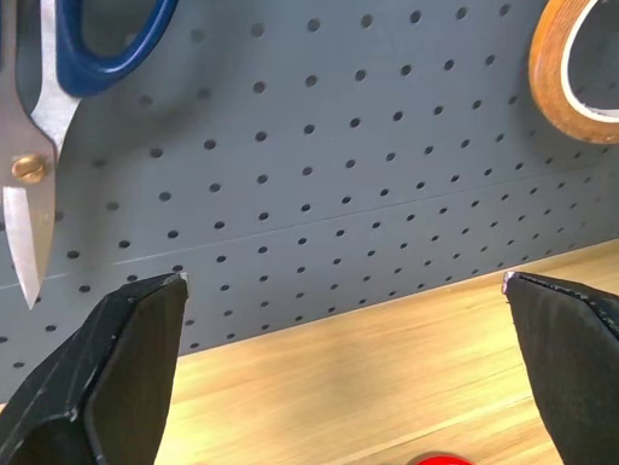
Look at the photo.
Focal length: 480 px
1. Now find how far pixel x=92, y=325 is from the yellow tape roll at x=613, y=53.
roughly 30 centimetres
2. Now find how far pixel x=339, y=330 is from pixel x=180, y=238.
roughly 14 centimetres
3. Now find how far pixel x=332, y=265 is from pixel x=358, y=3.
roughly 16 centimetres
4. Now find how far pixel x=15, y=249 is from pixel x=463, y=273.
roughly 30 centimetres
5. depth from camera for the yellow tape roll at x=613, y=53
roughly 26 centimetres
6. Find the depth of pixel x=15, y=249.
roughly 19 centimetres
